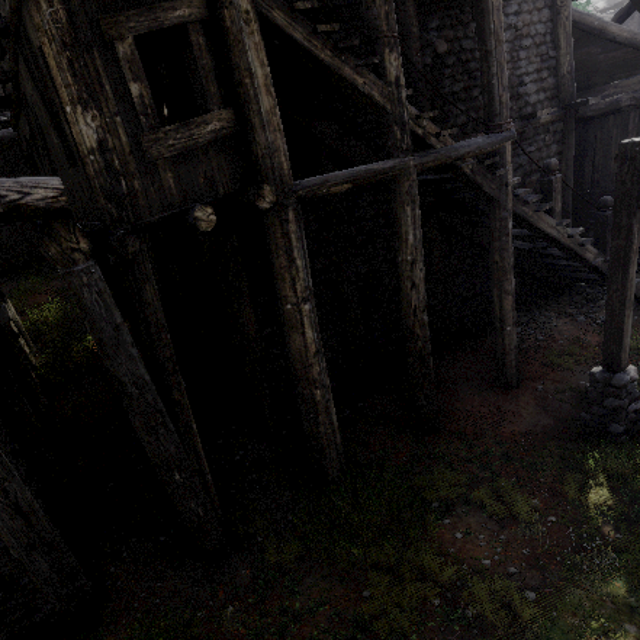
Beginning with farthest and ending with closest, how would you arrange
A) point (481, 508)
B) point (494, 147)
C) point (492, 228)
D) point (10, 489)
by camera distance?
point (492, 228)
point (494, 147)
point (481, 508)
point (10, 489)

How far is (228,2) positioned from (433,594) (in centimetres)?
777

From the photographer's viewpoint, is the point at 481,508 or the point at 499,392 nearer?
the point at 481,508

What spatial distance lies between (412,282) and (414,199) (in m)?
1.36

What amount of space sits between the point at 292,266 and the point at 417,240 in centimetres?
244

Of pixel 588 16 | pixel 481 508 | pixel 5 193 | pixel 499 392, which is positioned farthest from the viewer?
pixel 588 16

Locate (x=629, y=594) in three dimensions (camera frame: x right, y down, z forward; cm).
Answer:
(366, 329, 549)

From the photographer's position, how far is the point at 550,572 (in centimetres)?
598

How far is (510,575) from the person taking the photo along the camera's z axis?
596cm

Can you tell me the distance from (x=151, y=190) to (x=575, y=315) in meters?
11.6

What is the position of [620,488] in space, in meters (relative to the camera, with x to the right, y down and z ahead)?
(4.59, 2.63, 7.29)

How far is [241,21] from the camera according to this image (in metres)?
6.19

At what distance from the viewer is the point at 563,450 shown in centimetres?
820

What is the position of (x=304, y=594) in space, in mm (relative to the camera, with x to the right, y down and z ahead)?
(-221, 3782, 5978)

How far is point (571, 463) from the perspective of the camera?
25.7ft

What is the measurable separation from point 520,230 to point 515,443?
5.53 meters

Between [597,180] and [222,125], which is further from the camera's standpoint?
[597,180]

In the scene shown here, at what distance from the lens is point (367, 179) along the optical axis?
7573 mm

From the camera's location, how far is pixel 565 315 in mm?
13235

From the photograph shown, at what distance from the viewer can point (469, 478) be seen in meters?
7.87

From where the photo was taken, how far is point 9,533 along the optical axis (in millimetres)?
5113

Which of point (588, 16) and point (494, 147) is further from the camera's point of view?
point (588, 16)

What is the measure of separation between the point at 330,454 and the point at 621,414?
16.3ft
